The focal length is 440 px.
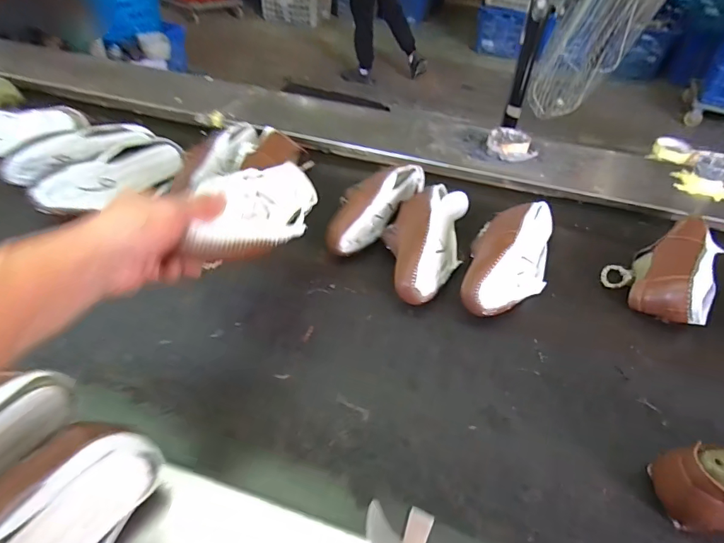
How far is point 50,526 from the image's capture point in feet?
1.013

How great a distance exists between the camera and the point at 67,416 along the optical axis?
40.9 centimetres

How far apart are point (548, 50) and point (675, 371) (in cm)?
78.5

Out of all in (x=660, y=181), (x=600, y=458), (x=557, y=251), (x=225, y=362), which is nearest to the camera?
(x=600, y=458)

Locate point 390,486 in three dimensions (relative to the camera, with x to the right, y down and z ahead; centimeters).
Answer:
(2.8, 21.4, 43.8)

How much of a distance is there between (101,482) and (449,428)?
332 millimetres

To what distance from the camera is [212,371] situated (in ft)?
1.730

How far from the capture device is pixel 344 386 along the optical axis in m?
0.523

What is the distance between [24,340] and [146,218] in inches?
4.50

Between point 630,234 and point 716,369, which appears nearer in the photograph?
point 716,369

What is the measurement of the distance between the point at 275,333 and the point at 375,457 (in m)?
0.207

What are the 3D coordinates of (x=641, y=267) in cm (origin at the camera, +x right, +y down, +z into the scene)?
(42.7, -0.6, 67.1)

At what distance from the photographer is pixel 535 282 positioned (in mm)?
656

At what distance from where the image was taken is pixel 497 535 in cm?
41.0

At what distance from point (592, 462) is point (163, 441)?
0.445 metres

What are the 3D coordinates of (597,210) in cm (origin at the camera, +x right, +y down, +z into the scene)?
(45.0, -11.5, 84.1)

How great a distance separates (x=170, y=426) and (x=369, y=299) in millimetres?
298

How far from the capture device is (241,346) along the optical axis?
0.558 metres

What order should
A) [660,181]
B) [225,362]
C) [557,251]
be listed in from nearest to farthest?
[225,362], [557,251], [660,181]

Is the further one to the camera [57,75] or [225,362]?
[57,75]

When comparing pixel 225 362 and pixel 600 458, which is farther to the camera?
pixel 225 362

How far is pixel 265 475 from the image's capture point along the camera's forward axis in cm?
43.6

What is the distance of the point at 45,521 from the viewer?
1.004 feet
